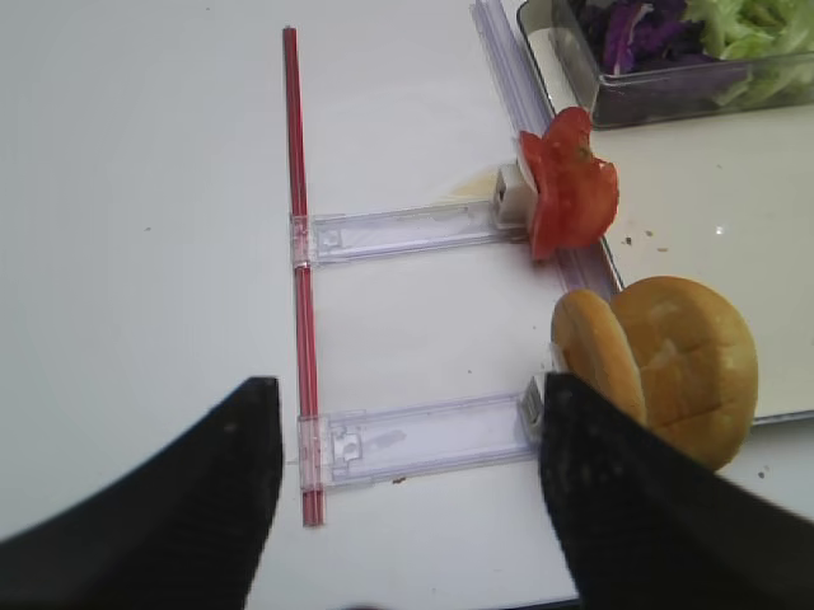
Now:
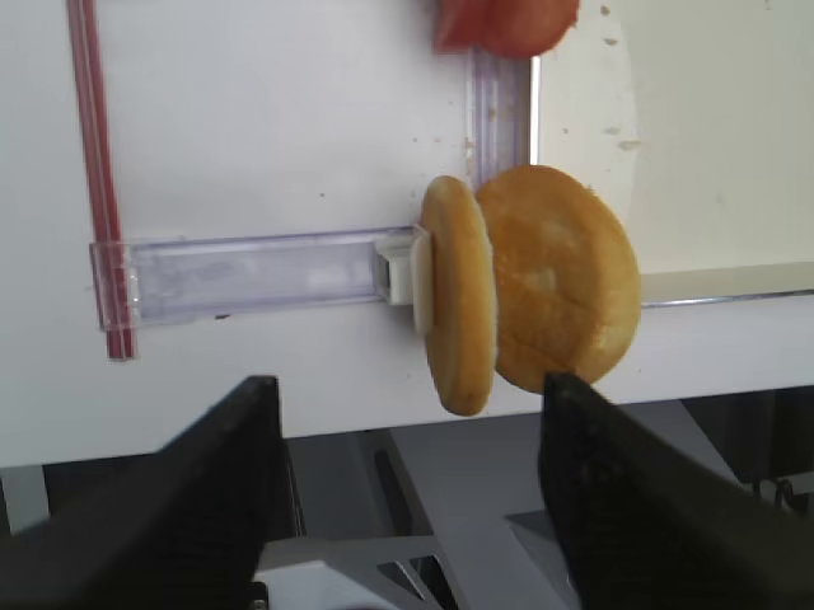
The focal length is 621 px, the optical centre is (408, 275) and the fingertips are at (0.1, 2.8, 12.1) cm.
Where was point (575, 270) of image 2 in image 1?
[685, 323]
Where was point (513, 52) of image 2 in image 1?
[585, 240]
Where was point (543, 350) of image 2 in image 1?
[691, 412]
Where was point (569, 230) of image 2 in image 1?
[667, 301]
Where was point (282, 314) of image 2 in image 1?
[448, 474]
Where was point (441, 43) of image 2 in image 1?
[536, 245]
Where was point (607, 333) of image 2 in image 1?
[731, 354]
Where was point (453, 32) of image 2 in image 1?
[542, 232]
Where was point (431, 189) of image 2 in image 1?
[558, 305]
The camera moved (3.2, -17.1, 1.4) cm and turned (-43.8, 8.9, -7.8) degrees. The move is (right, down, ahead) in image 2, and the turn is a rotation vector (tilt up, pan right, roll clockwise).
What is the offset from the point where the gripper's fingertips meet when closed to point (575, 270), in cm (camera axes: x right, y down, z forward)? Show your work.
Same point in image 1: (685, 323)
Lens distortion: small
With the camera's turn undone = (685, 323) rotated by (43.8, -8.9, 7.8) degrees = (652, -174)
Disparity in y = -174 - 270 = -444 px
Pixels from centre = -174 - 275 = -449 px
Depth = (focal length * move down - pixels from centre * move ahead) / disparity = (621 * (-17.1) - (-449) * 1.4) / (-444) = (-10619.1 - (-628.6)) / (-444) = -9990.5 / (-444) = 22.5 cm
Right of the camera = (x - centre x) * depth / focal length = (575 - 408) * 22.5 / 621 = 6.1 cm
Down from the camera = (y - centre y) * depth / focal length = (270 - 275) * 22.5 / 621 = -0.2 cm
From the fingertips = (right, down, depth) - fingertips = (6.1, -0.2, 22.5) - (0.1, 2.8, 12.1) = (6.0, -3.0, 10.4) cm
Would the fingertips close on that exact spot? no
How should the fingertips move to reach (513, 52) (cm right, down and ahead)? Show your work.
Same point in image 1: (585, 240)
Lens distortion: small
With the camera's turn undone = (585, 240) rotated by (43.8, -8.9, 7.8) degrees = (578, -339)
Disparity in y = -339 - 52 = -391 px
Pixels from centre = -339 - 275 = -614 px
Depth = (focal length * move down - pixels from centre * move ahead) / disparity = (621 * (-17.1) - (-614) * 1.4) / (-391) = (-10619.1 - (-859.6)) / (-391) = -9759.5 / (-391) = 25.0 cm
Right of the camera = (x - centre x) * depth / focal length = (513 - 408) * 25.0 / 621 = 4.2 cm
Down from the camera = (y - centre y) * depth / focal length = (52 - 275) * 25.0 / 621 = -9.0 cm
From the fingertips = (right, down, depth) - fingertips = (4.2, -9.0, 25.0) - (0.1, 2.8, 12.1) = (4.1, -11.8, 12.9) cm
Would the fingertips close on that exact spot? no
